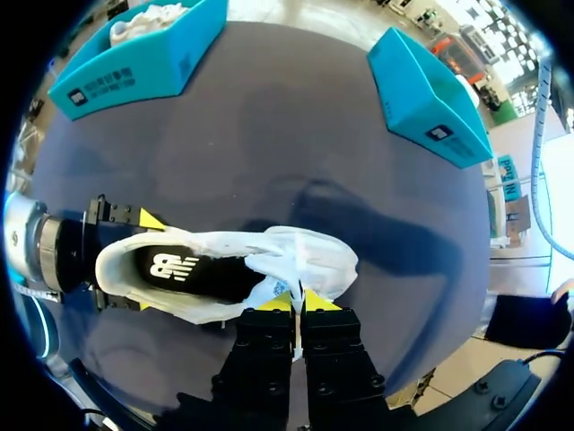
### What's the distance to the point at [439, 145] from the camera position?
A) 22.9 cm B) 10.1 cm C) 15.2 cm D) 34.5 cm
D

### For this image, determine the depth of the point at [281, 122].
A) 16.1 cm B) 26.8 cm
B

### please estimate depth for the point at [212, 192]
A) 12.2 cm B) 23.0 cm
B

### Give me the range from the camera to the point at [271, 93].
A) 53.1 cm B) 26.8 cm C) 13.5 cm
B

